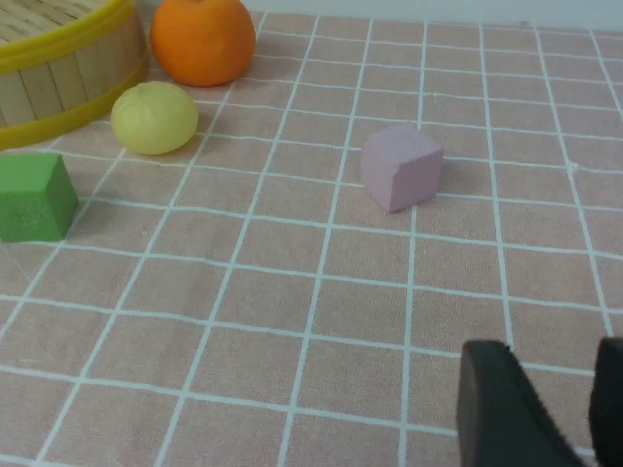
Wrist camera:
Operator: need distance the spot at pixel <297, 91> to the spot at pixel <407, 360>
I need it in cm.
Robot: 25.8 centimeters
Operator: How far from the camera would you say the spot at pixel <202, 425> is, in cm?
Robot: 25.5 centimeters
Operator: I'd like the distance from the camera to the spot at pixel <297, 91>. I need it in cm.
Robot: 46.2 centimeters
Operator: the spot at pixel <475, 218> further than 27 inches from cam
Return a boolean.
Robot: false
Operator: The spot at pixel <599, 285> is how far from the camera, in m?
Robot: 0.317 meters
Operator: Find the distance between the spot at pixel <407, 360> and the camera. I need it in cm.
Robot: 27.8 centimeters
